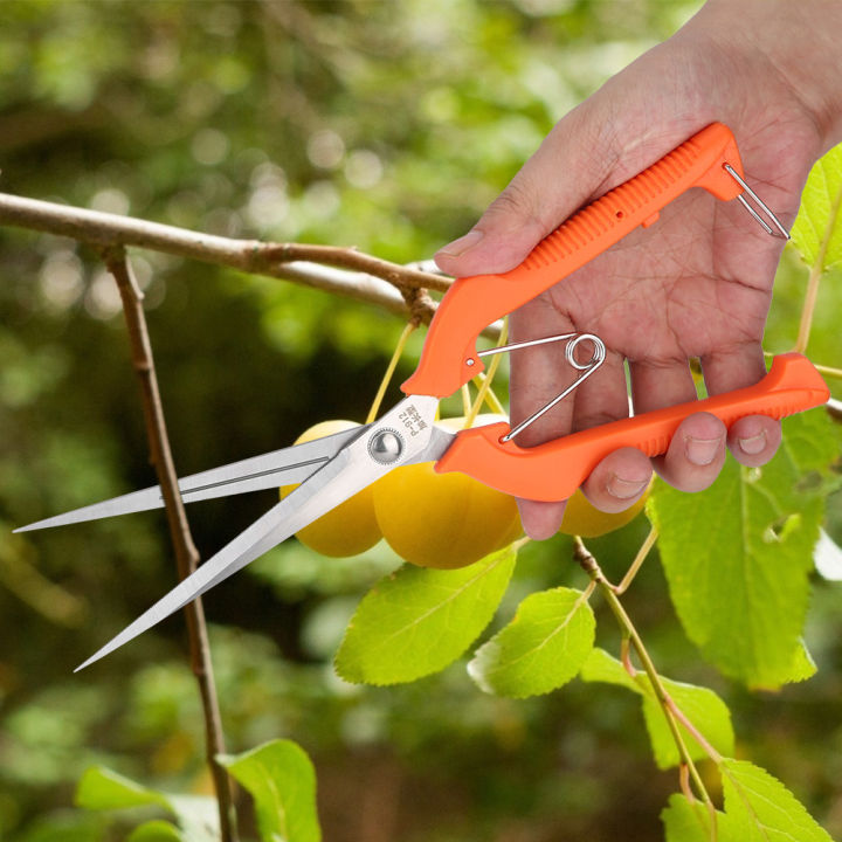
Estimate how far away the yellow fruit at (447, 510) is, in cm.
73.9
